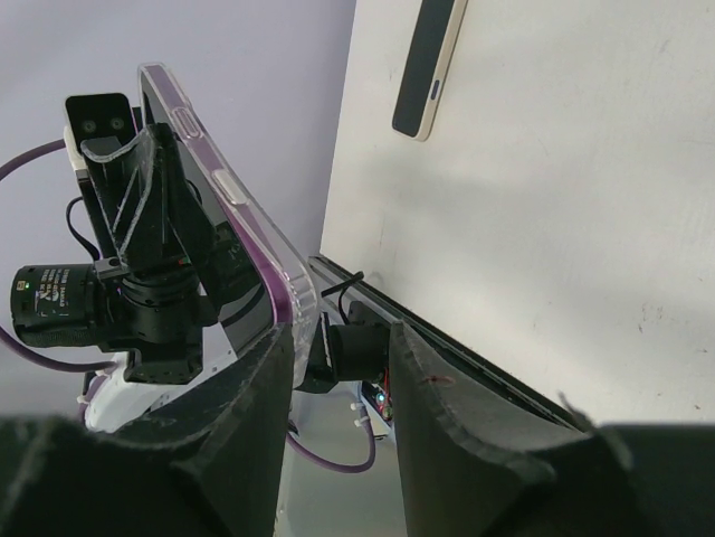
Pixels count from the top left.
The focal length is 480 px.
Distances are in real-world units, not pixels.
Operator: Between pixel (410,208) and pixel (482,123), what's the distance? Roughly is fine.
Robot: Approximately 0.13 m
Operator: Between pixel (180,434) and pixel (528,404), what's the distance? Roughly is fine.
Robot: Approximately 0.33 m
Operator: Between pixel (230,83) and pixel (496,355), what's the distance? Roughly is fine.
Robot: Approximately 0.57 m
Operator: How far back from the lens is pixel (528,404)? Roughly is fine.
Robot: Approximately 0.35 m
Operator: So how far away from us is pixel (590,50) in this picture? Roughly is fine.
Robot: Approximately 0.33 m
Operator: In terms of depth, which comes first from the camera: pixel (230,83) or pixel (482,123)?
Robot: Pixel (482,123)
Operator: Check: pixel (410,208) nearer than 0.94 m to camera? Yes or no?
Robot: Yes
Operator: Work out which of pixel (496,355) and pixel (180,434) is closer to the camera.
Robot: Pixel (180,434)
